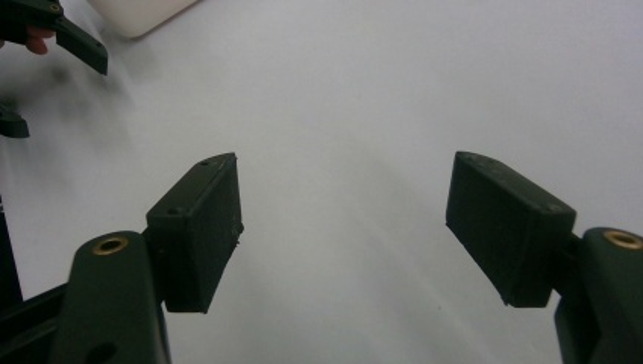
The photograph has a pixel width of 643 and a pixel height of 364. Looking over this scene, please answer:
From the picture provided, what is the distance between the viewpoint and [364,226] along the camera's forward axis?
0.599 feet

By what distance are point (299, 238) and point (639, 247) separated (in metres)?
0.144

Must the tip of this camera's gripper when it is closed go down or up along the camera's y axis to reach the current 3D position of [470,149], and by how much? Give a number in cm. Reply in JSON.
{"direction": "up", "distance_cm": 2.5}

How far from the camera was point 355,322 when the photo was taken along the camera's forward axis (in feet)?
0.531

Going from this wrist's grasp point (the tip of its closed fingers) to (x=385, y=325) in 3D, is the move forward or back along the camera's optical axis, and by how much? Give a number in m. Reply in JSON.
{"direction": "forward", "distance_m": 0.047}

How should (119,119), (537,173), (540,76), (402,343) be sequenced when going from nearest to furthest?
(402,343) → (537,173) → (540,76) → (119,119)

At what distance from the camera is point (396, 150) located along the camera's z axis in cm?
19.9

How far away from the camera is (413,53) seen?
23.2 cm

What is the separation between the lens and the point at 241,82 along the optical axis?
252 mm

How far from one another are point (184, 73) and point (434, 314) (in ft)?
0.834

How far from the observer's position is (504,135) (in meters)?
0.189

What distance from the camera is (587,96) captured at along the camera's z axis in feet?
0.621

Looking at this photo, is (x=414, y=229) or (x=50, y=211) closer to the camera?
(x=414, y=229)

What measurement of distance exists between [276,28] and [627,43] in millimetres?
239

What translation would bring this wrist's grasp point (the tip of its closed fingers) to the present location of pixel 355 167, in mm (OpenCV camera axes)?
(12, -15, 88)

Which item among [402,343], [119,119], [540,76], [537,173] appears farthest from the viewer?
[119,119]

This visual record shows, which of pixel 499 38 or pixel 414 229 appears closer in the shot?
pixel 414 229

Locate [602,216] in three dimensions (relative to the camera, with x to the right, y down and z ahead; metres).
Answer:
(0.138, 0.017, 0.160)

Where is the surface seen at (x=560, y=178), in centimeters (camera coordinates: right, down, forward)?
(12.6, -0.2, 17.2)

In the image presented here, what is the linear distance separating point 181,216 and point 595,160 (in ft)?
0.666

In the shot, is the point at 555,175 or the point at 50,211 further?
the point at 50,211

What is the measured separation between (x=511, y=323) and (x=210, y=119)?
221mm

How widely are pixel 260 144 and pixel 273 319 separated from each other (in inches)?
4.33

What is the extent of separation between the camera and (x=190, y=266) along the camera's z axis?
0.072 m

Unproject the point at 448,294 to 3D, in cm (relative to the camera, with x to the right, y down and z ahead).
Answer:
(6.2, 5.5, 15.9)

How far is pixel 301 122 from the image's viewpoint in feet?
0.734

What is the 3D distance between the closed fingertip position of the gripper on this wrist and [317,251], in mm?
77
